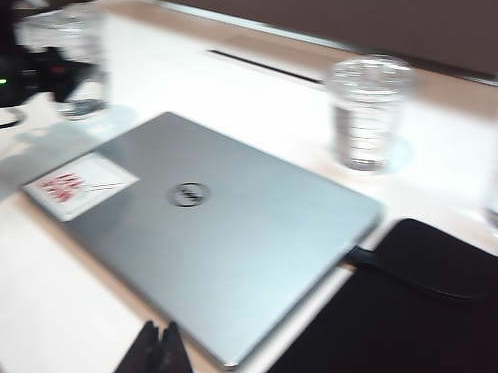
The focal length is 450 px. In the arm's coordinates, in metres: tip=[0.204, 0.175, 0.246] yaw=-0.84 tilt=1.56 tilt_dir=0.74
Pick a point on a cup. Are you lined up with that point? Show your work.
Cup: pixel (370, 86)
Spot straight below the gripper: below the picture
Offset right in the picture ~ 0.163 m
Offset up in the picture ~ 0.379 m
Picture right, in the arm's axes = (cos(yaw), sin(yaw)) = (cos(-0.84), sin(-0.84)) = (0.667, -0.745)
Picture up, in the arm's axes = (-sin(yaw), cos(yaw)) = (0.745, 0.667)
Move = offset right * picture right + offset up * picture up = 0.163 * (0.667, -0.745) + 0.379 * (0.745, 0.667) = (0.391, 0.131) m
Goal = tip + move = (0.204, 0.175) + (0.391, 0.131) = (0.595, 0.306) m
Distance to move = sqrt(0.391**2 + 0.131**2) = 0.412 m
Lined up (within 0.02 m)? 0.412 >= 0.02, so no
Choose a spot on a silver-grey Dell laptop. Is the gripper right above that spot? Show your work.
Silver-grey Dell laptop: pixel (223, 231)
Spot straight below the gripper: below the picture
Offset right in the picture ~ 0.009 m
Offset up in the picture ~ 0.268 m
Picture right, in the arm's axes = (cos(yaw), sin(yaw)) = (cos(-0.84), sin(-0.84)) = (0.667, -0.745)
Picture up, in the arm's axes = (-sin(yaw), cos(yaw)) = (0.745, 0.667)
Move = offset right * picture right + offset up * picture up = 0.009 * (0.667, -0.745) + 0.268 * (0.745, 0.667) = (0.206, 0.172) m
Goal = tip + move = (0.204, 0.175) + (0.206, 0.172) = (0.410, 0.347) m
Distance to move = sqrt(0.206**2 + 0.172**2) = 0.268 m
Lined up (within 0.02 m)? 0.268 >= 0.02, so no
